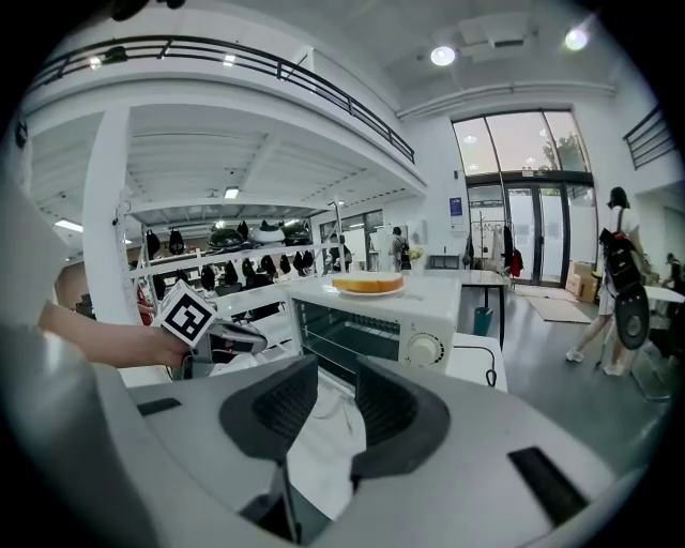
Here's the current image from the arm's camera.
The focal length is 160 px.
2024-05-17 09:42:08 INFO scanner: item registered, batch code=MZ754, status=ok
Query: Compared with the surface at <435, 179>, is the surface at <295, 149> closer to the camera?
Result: Yep
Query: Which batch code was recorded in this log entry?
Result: The recorded batch code is MZ754.
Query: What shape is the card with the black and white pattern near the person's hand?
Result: Square
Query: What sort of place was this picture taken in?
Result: A large, bright indoor workspace
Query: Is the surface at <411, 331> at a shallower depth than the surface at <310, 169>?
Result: Yep
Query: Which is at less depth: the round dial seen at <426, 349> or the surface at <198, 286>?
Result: The round dial seen at <426, 349>
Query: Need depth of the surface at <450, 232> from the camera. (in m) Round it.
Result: 3.5 m
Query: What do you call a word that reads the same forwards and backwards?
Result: A word that reads the same in both directions is called a palindrome.
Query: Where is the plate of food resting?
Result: On top of the toaster oven
